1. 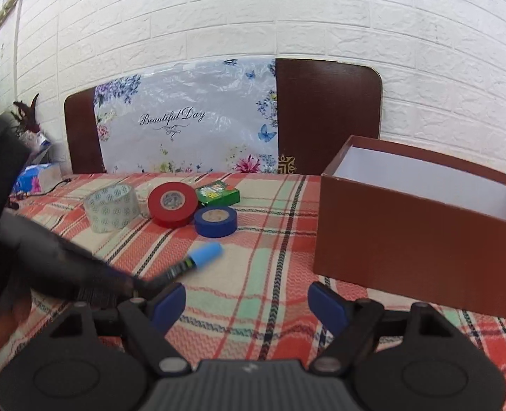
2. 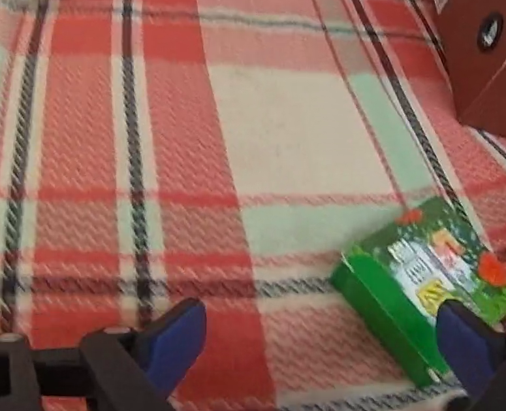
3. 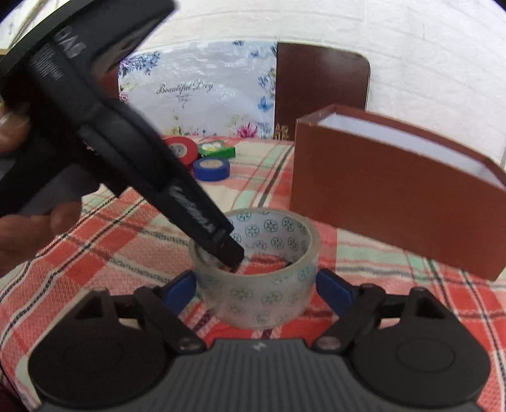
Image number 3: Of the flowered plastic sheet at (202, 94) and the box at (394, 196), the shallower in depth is the box.
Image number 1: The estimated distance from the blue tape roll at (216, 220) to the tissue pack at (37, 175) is 54 cm.
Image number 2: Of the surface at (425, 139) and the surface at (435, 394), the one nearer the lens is the surface at (435, 394).
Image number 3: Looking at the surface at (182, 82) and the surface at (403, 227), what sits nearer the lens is the surface at (403, 227).
